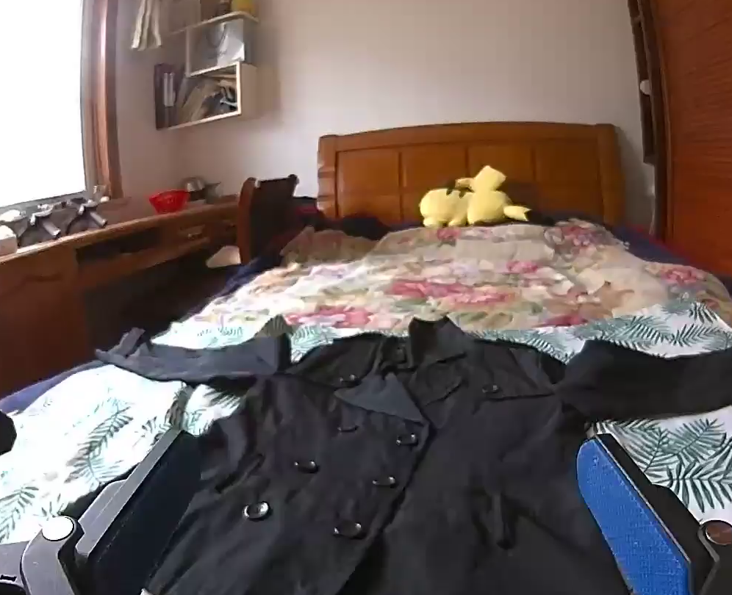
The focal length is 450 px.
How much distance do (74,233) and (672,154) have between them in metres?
2.279

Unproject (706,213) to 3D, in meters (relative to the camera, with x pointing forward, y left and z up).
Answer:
(1.156, -1.110, 0.282)

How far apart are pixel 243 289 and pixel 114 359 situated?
0.612 m

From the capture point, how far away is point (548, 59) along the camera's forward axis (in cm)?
185.5

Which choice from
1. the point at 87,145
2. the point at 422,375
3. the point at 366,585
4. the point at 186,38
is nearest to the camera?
the point at 366,585

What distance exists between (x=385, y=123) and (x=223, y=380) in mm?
1794

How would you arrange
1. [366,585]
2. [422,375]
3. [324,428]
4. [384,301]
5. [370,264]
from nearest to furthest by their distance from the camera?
[366,585], [324,428], [422,375], [384,301], [370,264]

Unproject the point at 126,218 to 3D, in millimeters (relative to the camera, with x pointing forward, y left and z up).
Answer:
(1854, 1107, 363)

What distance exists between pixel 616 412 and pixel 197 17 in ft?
8.676

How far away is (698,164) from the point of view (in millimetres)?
1188

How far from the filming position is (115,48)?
1.767 metres

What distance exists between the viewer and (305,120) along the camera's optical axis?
88.06 inches

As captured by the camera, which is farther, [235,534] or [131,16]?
[131,16]

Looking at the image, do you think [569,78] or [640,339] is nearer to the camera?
[640,339]

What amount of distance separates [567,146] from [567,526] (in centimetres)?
196.2

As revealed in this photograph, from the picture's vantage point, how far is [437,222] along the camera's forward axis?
1.891 meters

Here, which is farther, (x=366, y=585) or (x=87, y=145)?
(x=87, y=145)

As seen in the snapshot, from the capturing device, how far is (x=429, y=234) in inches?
71.62

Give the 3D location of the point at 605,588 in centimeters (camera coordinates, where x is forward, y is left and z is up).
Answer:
(24.8, -17.4, -21.5)

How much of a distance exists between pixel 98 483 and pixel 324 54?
223.6 cm

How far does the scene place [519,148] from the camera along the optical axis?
194.4cm

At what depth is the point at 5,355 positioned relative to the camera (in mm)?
982

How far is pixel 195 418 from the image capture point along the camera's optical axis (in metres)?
0.604
